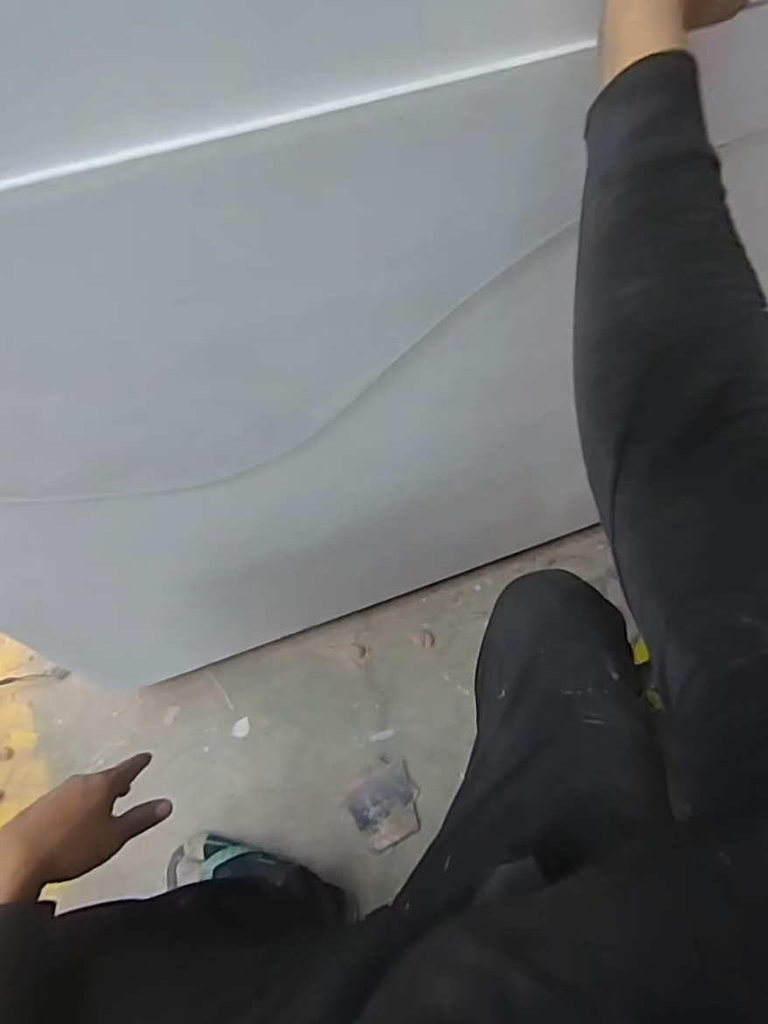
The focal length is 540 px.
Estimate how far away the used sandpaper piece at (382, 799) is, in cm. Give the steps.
Edges: (370, 768), (405, 840)
Physical size ≈ 12.5 cm
Size in pixels = sqrt((405 - 370)^2 + (840 - 768)^2) = 80 px
Depth = focal length * physical size / size in pixels = 540 * 12.5 / 80 = 84.4 cm
